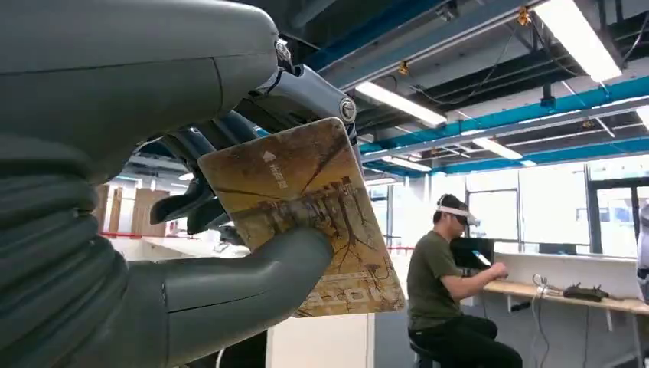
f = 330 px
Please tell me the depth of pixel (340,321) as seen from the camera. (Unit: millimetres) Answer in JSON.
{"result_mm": 554}
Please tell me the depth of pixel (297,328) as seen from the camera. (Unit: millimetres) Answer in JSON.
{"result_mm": 500}
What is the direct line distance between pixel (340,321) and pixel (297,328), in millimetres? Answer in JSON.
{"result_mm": 87}
